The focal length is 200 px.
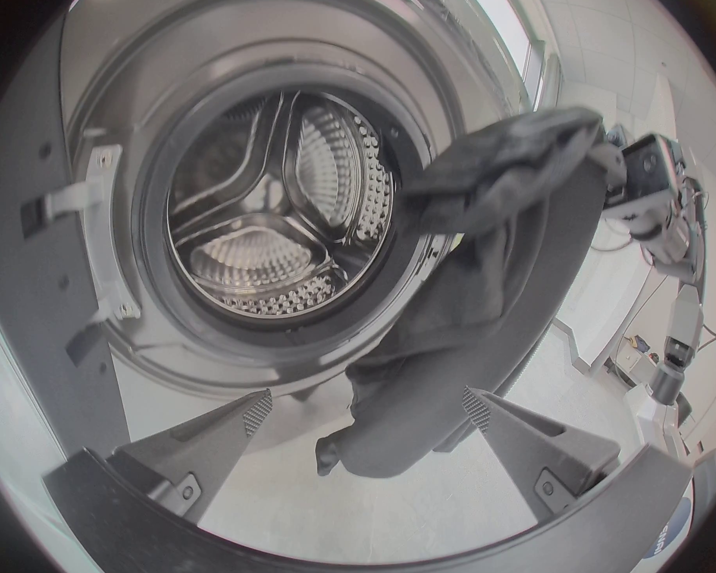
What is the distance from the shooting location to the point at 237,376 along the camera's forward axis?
212 mm

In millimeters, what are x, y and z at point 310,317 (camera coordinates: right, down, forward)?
(-75, 49, 317)

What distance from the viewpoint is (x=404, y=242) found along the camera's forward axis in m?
0.310

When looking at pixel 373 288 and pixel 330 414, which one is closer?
pixel 373 288

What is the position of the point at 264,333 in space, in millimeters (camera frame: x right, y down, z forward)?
(-126, 63, 258)

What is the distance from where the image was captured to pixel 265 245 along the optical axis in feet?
1.489

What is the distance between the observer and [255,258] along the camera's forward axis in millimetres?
449

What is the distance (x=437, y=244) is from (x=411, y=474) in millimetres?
537

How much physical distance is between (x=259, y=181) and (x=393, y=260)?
0.312m

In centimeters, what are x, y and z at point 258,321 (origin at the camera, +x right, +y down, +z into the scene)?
(-13.8, 4.8, 26.5)

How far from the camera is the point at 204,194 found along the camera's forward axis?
0.319 meters

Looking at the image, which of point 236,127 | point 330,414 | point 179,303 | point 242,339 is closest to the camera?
point 179,303

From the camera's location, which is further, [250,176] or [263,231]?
[263,231]

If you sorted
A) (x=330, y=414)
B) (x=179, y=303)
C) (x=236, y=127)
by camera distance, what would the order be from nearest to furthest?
(x=179, y=303), (x=236, y=127), (x=330, y=414)

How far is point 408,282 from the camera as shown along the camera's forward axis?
0.321 meters

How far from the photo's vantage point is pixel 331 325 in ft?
1.004

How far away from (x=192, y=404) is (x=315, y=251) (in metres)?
0.444

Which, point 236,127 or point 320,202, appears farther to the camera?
point 320,202

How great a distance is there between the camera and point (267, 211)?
1.364 ft

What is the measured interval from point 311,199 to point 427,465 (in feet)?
2.412

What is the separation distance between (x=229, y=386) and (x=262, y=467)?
11.29 inches

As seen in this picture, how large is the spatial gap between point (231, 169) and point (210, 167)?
0.043 meters

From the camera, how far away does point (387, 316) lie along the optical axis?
0.333 m
